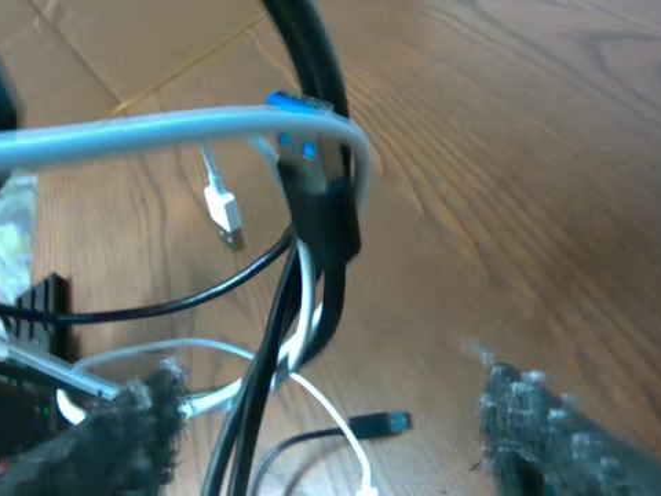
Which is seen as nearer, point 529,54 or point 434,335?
point 434,335

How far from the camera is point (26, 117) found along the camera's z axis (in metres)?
0.749

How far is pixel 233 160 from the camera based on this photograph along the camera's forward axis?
0.569 meters

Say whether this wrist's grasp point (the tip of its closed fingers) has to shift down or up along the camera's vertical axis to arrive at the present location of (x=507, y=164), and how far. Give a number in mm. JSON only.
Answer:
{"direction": "up", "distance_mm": 109}

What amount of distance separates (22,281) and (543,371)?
1.003 meters

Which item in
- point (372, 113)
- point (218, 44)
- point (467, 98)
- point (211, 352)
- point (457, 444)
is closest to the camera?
point (457, 444)

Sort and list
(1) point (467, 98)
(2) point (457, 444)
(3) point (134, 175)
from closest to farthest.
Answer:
(2) point (457, 444)
(1) point (467, 98)
(3) point (134, 175)

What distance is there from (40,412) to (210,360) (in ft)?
0.536

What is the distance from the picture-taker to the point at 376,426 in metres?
0.312

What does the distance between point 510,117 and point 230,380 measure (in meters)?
0.355

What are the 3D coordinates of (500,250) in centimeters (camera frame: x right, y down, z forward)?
(13.4, 0.2, 35.4)

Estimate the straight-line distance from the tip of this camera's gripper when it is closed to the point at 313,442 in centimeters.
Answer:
25.0

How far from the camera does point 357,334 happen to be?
0.359 metres

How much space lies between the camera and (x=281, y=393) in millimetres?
354

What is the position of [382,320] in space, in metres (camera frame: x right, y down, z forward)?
(0.041, 0.058, 0.358)

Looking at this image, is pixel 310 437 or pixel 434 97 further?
pixel 434 97

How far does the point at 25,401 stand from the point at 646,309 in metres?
0.498

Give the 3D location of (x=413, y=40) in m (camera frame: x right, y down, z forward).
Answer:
(0.107, -0.266, 0.571)

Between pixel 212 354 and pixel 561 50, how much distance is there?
46.0 centimetres

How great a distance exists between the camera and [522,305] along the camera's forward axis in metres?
0.322

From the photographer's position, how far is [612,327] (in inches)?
11.49

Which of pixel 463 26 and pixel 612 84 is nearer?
pixel 612 84

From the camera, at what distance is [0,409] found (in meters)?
0.370

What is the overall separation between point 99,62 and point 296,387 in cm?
68.2

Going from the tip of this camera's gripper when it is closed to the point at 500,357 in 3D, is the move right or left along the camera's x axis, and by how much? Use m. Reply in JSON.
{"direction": "right", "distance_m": 0.118}

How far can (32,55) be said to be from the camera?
0.697m

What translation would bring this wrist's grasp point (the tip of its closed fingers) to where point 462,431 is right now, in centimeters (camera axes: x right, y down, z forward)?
(8.7, 8.4, 19.4)
